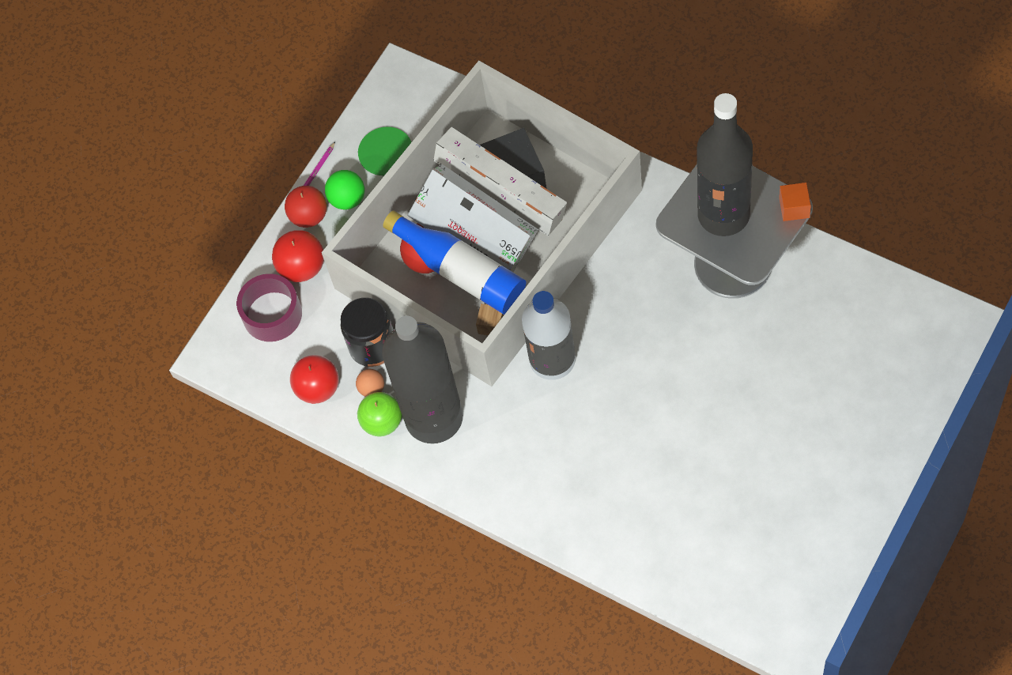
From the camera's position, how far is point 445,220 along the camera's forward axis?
306.9cm

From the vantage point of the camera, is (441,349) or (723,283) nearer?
(441,349)

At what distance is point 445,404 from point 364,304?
0.697 feet

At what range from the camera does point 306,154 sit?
429.3cm

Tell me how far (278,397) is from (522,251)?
1.406 feet

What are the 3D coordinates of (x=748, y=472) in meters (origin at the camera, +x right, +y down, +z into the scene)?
(0.351, 0.195, 2.967)

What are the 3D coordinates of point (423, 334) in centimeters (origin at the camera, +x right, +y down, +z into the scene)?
(-11.3, -0.4, 279.7)

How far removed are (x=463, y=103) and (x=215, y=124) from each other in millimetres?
1295

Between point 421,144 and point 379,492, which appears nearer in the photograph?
point 421,144

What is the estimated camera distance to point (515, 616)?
3.821m

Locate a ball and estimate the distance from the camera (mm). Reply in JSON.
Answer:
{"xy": [345, 190], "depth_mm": 3163}

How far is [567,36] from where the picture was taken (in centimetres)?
436.2

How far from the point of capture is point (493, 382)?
3.058 m

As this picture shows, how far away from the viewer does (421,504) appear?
393.3 centimetres

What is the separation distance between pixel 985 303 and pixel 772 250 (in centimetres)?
35.6

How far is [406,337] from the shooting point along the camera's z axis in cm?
276.7

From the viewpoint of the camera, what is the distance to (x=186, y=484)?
13.103 feet

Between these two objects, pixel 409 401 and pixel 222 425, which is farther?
pixel 222 425
